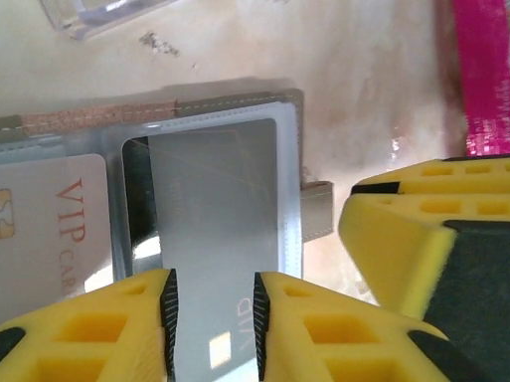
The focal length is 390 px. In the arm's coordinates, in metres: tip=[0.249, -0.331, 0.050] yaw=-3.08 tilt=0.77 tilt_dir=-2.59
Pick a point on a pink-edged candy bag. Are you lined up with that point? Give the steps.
Pink-edged candy bag: pixel (478, 34)
Where the gripper would land, going straight down: (161, 258)
Error right in the image ≈ 0.196 m
Error up in the image ≈ 0.083 m
Image right, in the arm's axes = (cos(yaw), sin(yaw)) = (cos(-3.08), sin(-3.08)) = (-0.998, -0.062)
Image up, in the arm's axes = (-sin(yaw), cos(yaw)) = (0.062, -0.998)
Move = error right · image right + error up · image up = 0.196 · (-0.998, -0.062) + 0.083 · (0.062, -0.998) = (-0.190, -0.095) m
New position = tip + move = (0.249, -0.331) + (-0.190, -0.095) = (0.059, -0.426) m
Length of the move = √((-0.190)² + (-0.095)²) = 0.212 m
Lined up (within 0.02 m)? 0.212 ≥ 0.02, so no
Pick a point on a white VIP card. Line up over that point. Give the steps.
White VIP card: pixel (11, 223)
Where the gripper would land, going straight down: (161, 258)
Error right in the image ≈ -0.038 m
Error up in the image ≈ 0.017 m
Image right, in the arm's axes = (cos(yaw), sin(yaw)) = (cos(-3.08), sin(-3.08)) = (-0.998, -0.062)
Image up, in the arm's axes = (-sin(yaw), cos(yaw)) = (0.062, -0.998)
Move = error right · image right + error up · image up = -0.038 · (-0.998, -0.062) + 0.017 · (0.062, -0.998) = (0.039, -0.015) m
New position = tip + move = (0.249, -0.331) + (0.039, -0.015) = (0.288, -0.346) m
Length of the move = √(0.039² + (-0.015)²) = 0.042 m
Lined up before moving (within 0.02 m)? 0.042 ≥ 0.02, so no
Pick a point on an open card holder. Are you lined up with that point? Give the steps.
Open card holder: pixel (100, 118)
Where the gripper would land, going straight down: (161, 258)
Error right in the image ≈ -0.012 m
Error up in the image ≈ 0.040 m
Image right, in the arm's axes = (cos(yaw), sin(yaw)) = (cos(-3.08), sin(-3.08)) = (-0.998, -0.062)
Image up, in the arm's axes = (-sin(yaw), cos(yaw)) = (0.062, -0.998)
Move = error right · image right + error up · image up = -0.012 · (-0.998, -0.062) + 0.040 · (0.062, -0.998) = (0.014, -0.039) m
New position = tip + move = (0.249, -0.331) + (0.014, -0.039) = (0.263, -0.370) m
Length of the move = √(0.014² + (-0.039)²) = 0.041 m
Lined up (within 0.02 m)? 0.041 ≥ 0.02, so no
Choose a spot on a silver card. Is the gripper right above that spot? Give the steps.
Silver card: pixel (215, 193)
Where the gripper would land, going straight down: (161, 258)
Error right in the image ≈ 0.020 m
Error up in the image ≈ 0.017 m
Image right, in the arm's axes = (cos(yaw), sin(yaw)) = (cos(-3.08), sin(-3.08)) = (-0.998, -0.062)
Image up, in the arm's axes = (-sin(yaw), cos(yaw)) = (0.062, -0.998)
Move = error right · image right + error up · image up = 0.020 · (-0.998, -0.062) + 0.017 · (0.062, -0.998) = (-0.019, -0.018) m
New position = tip + move = (0.249, -0.331) + (-0.019, -0.018) = (0.230, -0.349) m
Length of the move = √((-0.019)² + (-0.018)²) = 0.026 m
Lined up (within 0.02 m)? 0.026 ≥ 0.02, so no
